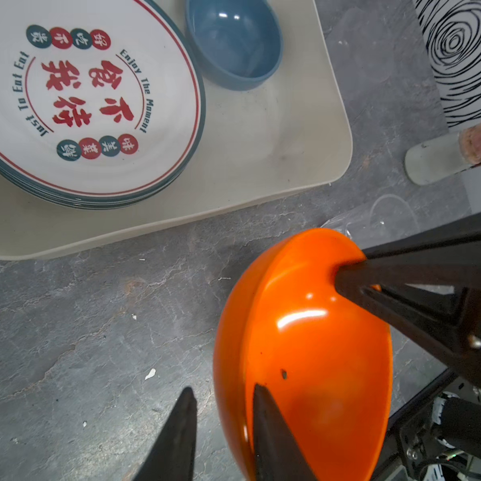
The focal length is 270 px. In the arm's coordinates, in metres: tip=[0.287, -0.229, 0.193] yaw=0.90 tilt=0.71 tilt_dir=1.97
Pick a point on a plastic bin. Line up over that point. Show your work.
Plastic bin: pixel (259, 138)
Going straight down, the gripper lands at: (223, 401)
Offset right in the image ≈ 0.128 m
Offset up in the image ≈ 0.210 m
Image right, in the arm's axes = (cos(yaw), sin(yaw)) = (cos(0.90), sin(0.90)) = (0.622, 0.783)
Image up, in the arm's axes = (-sin(yaw), cos(yaw)) = (-0.783, 0.622)
Move = offset right · image right + offset up · image up = 0.128 · (0.622, 0.783) + 0.210 · (-0.783, 0.622) = (-0.085, 0.231) m
New position = tip + move = (0.287, -0.229) + (-0.085, 0.231) = (0.202, 0.002) m
Distance to move = √((-0.085)² + 0.231²) = 0.246 m
Lined up to begin with (within 0.02 m)? 0.246 ≥ 0.02, so no
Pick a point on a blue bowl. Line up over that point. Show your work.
Blue bowl: pixel (235, 41)
Going straight down, the gripper lands at: (223, 401)
Offset right in the image ≈ 0.090 m
Offset up in the image ≈ 0.315 m
Image right, in the arm's axes = (cos(yaw), sin(yaw)) = (cos(0.90), sin(0.90)) = (0.622, 0.783)
Image up, in the arm's axes = (-sin(yaw), cos(yaw)) = (-0.783, 0.622)
Move = offset right · image right + offset up · image up = 0.090 · (0.622, 0.783) + 0.315 · (-0.783, 0.622) = (-0.191, 0.266) m
New position = tip + move = (0.287, -0.229) + (-0.191, 0.266) = (0.096, 0.037) m
Distance to move = √((-0.191)² + 0.266²) = 0.327 m
Lined up to begin with (within 0.02 m)? 0.327 ≥ 0.02, so no
